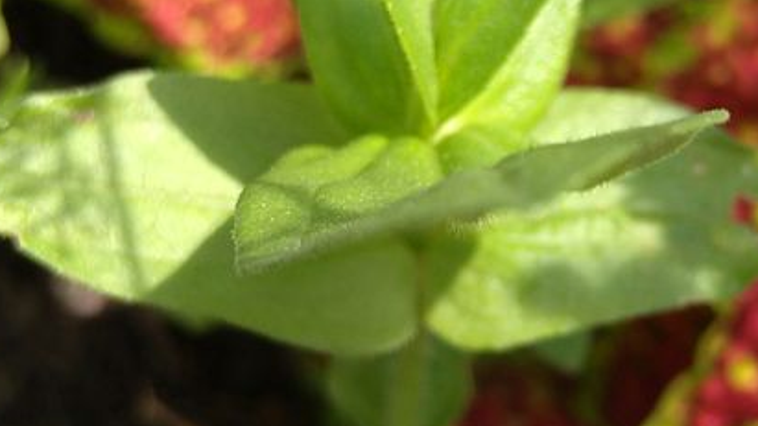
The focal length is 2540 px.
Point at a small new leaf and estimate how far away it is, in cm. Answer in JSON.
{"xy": [421, 192], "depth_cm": 19.5}
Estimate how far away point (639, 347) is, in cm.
31.0
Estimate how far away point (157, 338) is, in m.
0.347
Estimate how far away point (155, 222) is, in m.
0.224
